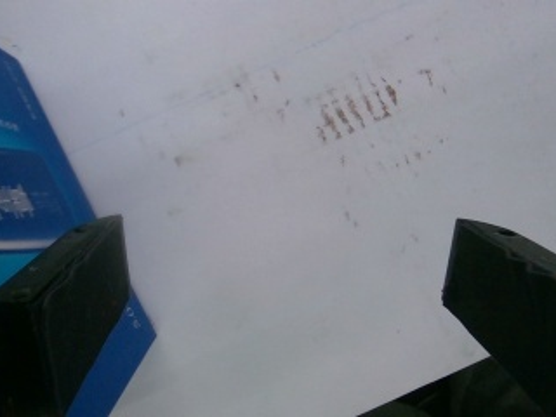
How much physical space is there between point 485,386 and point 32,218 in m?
0.52

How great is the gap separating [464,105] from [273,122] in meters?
0.16

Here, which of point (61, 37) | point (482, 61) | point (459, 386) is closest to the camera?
point (61, 37)

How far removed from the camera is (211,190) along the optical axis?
301 mm

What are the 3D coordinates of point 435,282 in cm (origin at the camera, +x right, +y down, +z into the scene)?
(13.1, 6.2, 32.6)

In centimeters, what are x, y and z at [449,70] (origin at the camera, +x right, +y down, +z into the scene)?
(13.9, -11.3, 31.9)

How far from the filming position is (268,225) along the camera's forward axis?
1.009 ft

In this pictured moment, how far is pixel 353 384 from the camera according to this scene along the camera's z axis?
12.73 inches

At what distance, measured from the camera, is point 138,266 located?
297 millimetres

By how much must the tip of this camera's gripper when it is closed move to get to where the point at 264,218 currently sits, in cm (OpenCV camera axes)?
(-1.1, 0.0, 19.3)

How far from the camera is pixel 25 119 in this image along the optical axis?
242 millimetres

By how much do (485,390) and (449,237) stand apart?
26.6 cm

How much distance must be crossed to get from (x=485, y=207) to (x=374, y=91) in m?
0.14

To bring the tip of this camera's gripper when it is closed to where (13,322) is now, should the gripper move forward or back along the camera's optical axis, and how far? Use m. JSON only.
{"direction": "back", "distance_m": 0.057}

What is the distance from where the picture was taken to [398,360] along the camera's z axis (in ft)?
1.07

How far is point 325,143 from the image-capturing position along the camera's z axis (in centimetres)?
31.0

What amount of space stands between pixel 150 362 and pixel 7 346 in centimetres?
27.2

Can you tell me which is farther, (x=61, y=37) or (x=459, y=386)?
(x=459, y=386)

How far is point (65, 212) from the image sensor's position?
0.782ft

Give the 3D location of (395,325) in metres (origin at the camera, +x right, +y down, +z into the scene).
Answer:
(0.097, 0.098, 0.325)

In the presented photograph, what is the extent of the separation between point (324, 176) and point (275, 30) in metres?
0.12

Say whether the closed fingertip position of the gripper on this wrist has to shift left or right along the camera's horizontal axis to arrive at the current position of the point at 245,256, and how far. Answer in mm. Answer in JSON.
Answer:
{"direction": "left", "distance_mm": 27}

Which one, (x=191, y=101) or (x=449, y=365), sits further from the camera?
(x=449, y=365)

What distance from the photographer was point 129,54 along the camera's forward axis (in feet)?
0.94

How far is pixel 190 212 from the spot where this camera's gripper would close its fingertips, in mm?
199

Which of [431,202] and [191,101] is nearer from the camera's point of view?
[191,101]

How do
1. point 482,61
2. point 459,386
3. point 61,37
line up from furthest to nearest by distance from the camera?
point 459,386 → point 482,61 → point 61,37
